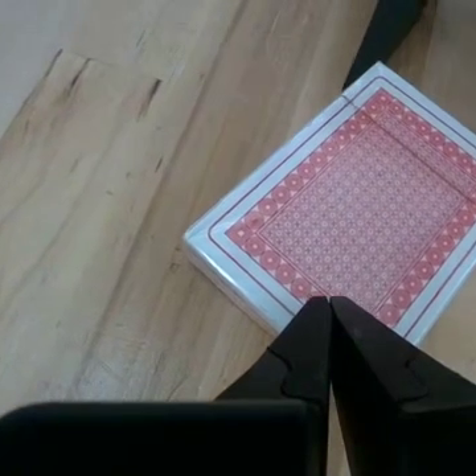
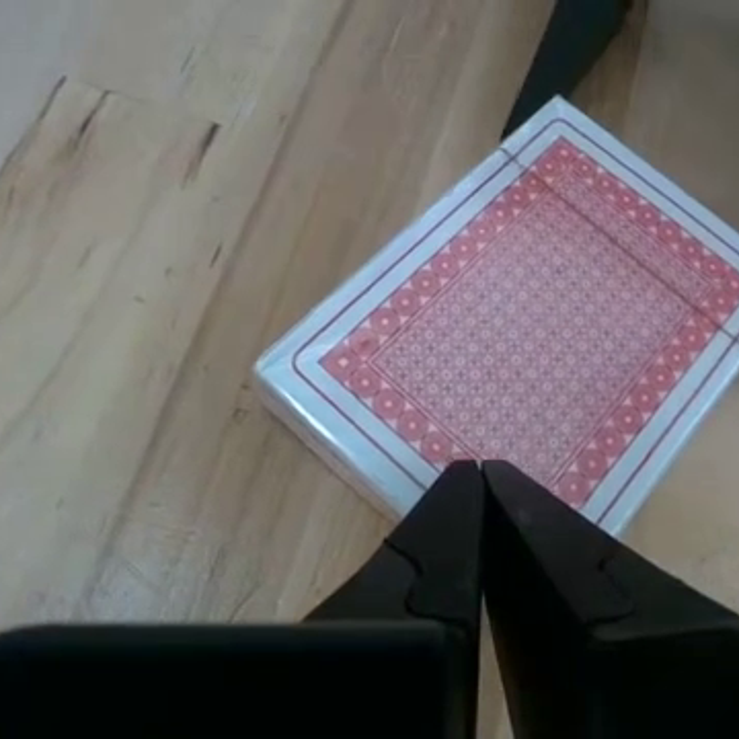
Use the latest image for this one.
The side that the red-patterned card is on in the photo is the right.
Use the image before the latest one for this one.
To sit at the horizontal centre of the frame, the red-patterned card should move left.
